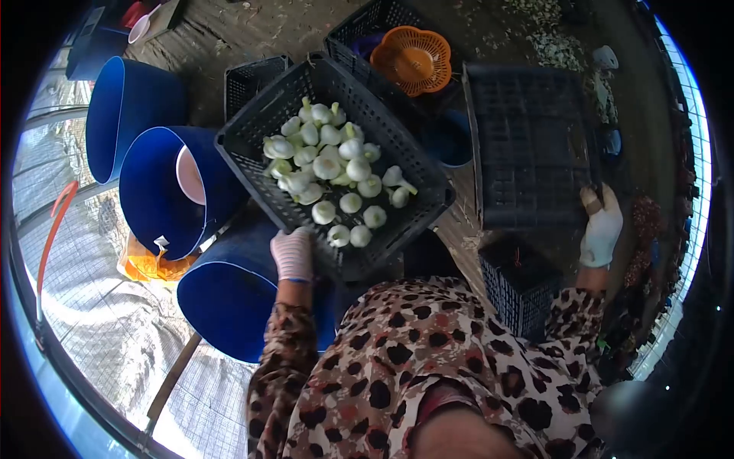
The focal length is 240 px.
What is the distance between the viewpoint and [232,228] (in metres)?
1.117

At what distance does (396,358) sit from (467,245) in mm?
1210

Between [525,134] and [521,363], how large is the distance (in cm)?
32.7

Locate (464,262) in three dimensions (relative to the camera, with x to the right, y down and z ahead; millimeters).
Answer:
(595, 152, 1358)

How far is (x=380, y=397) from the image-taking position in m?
0.199

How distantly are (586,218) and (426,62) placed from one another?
0.741 m

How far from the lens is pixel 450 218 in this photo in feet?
4.117

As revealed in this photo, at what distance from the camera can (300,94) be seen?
49.3 centimetres

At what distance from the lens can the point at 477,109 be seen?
0.310 m

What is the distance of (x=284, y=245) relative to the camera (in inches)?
16.30

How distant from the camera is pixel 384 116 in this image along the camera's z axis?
1.407 feet

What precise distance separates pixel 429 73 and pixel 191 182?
1254 millimetres

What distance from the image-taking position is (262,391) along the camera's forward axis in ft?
0.786

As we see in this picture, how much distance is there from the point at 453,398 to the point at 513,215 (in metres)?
0.275

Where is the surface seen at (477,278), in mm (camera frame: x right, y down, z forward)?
(719, 265, 1409)

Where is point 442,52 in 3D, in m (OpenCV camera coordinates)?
(0.266, -0.658, 0.612)

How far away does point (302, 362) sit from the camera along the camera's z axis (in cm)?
33.7
